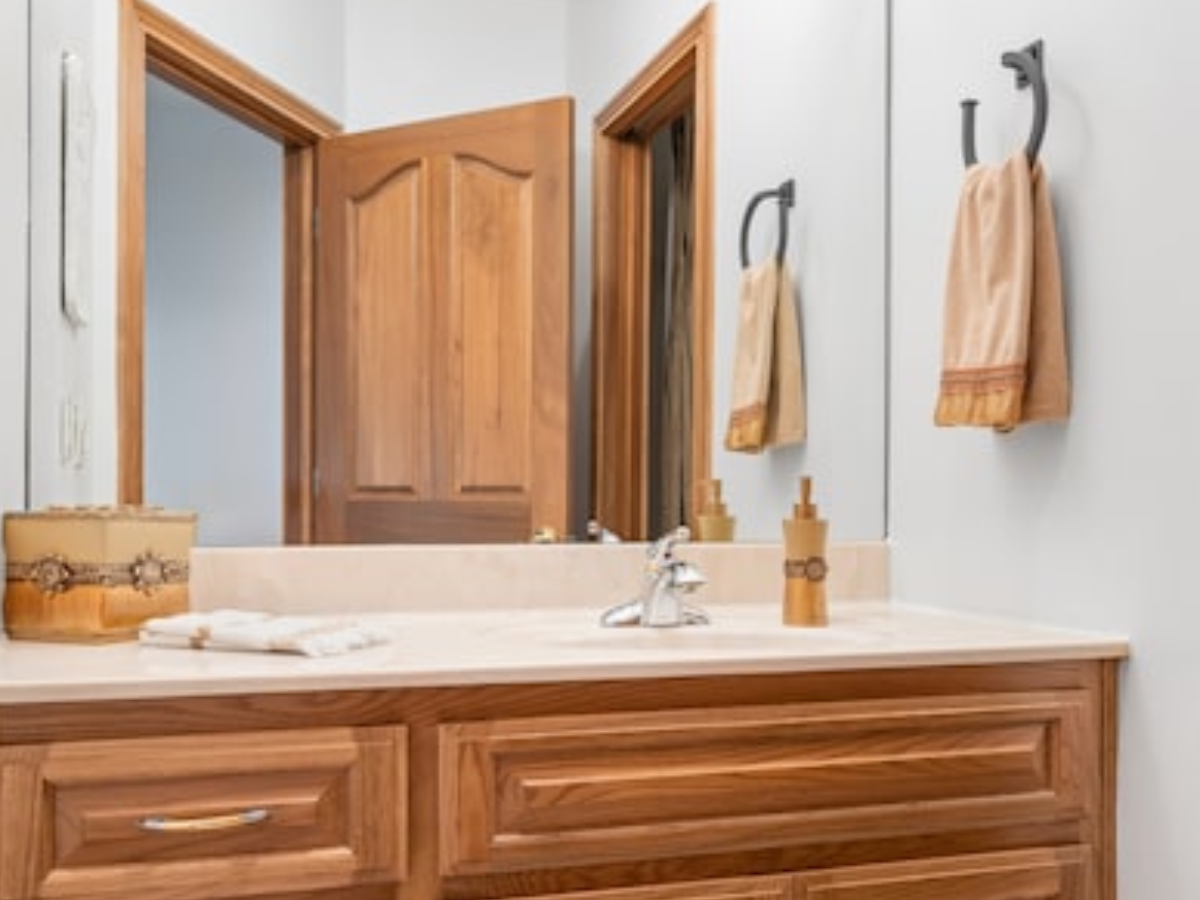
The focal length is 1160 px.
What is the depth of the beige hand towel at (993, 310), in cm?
158.0
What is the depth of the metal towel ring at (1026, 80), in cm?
159.2
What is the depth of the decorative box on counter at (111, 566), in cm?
139.4
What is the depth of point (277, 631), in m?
1.33
